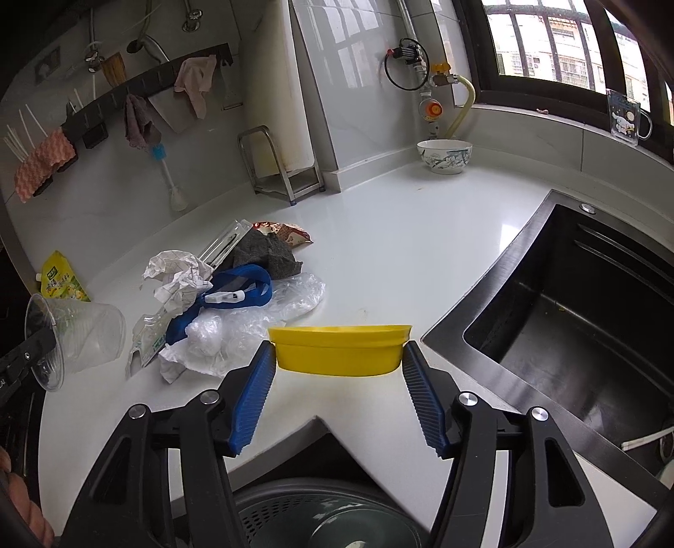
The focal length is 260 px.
**Check which of the spot at <479, 101> and the yellow plastic dish is farther from the camera. (Use "unknown" if it's out of view.)**
spot at <479, 101>

**Where in the image do you see a blue strap, and how far from the camera (in millimetres)? (Use "unknown" if it's out of view.)**
<236, 291>, 203 mm

**What is the true 3D distance from the spot at <435, 349> to the plastic bag located at <253, 325>? Use millimetres. Roughly is fine. Number only. (Use "unknown" if it's out of view.)**
143

**Which is the closer of the two, the spot at <464, 266> or the spot at <251, 468>?**
spot at <251, 468>

**In this picture, how far from the camera is the spot at <452, 307>? Use millimetres. Roughly is fine. Number only.**
207

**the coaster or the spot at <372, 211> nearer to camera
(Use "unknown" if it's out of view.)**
unknown

